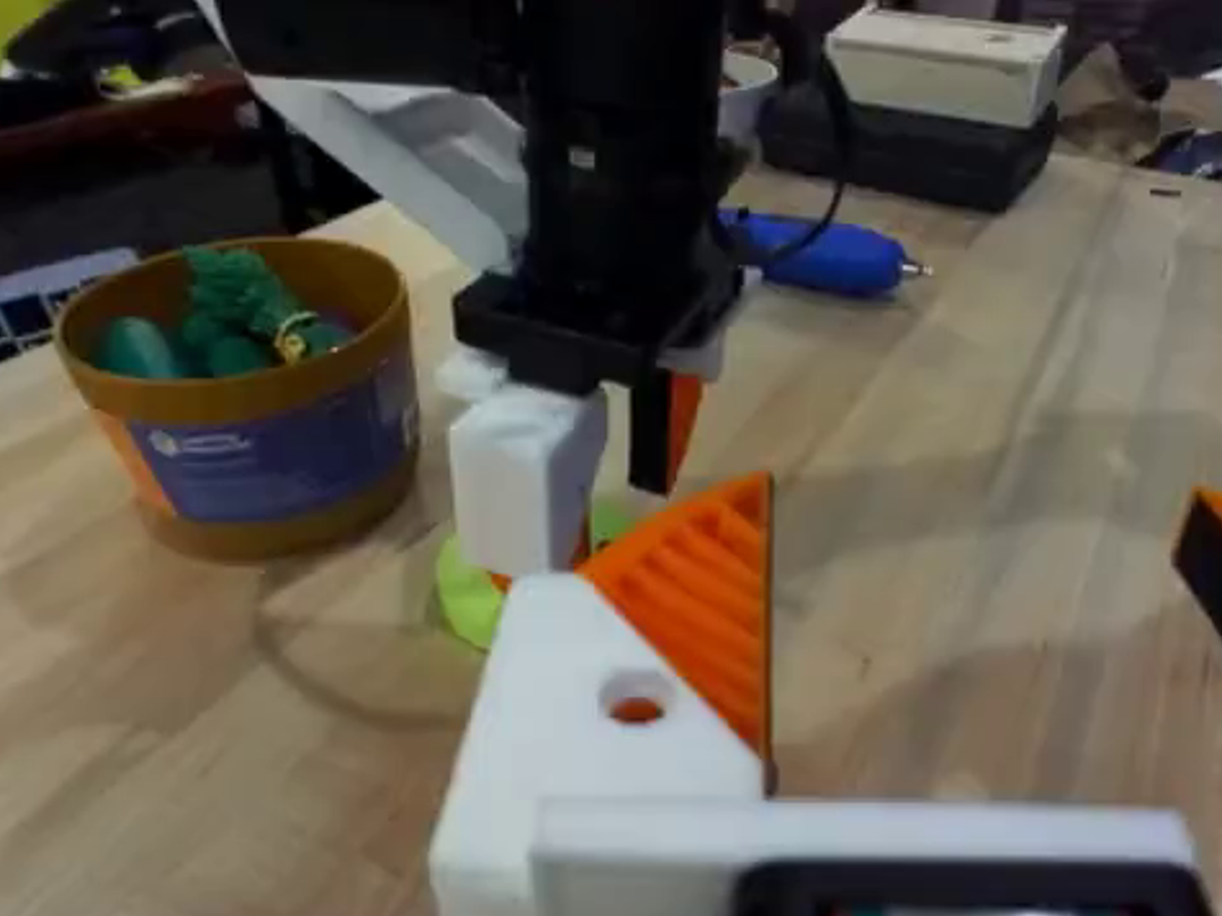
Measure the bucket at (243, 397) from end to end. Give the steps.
Physical size ≈ 14.8 cm
Opposite edges: (219, 244), (271, 556)
Apparent size = √((271 - 219)² + (556 - 244)²) = 316 px
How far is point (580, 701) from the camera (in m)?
0.13
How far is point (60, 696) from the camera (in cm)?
35.3
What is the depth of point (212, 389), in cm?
35.1
